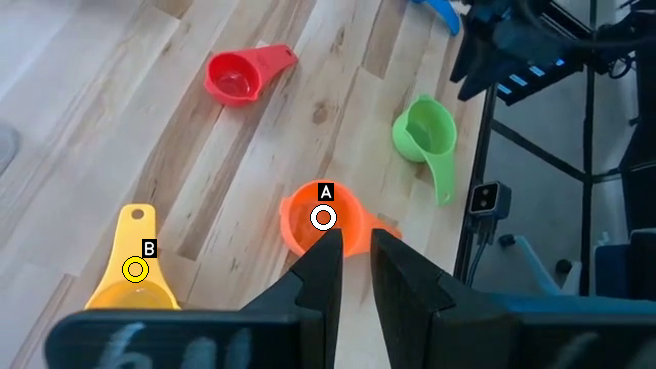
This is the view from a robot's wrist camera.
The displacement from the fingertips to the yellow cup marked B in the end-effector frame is 180 mm left, 109 mm down and 147 mm forward.
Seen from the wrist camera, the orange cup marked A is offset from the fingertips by 19 mm left.
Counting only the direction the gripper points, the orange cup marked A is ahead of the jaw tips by 264 mm.
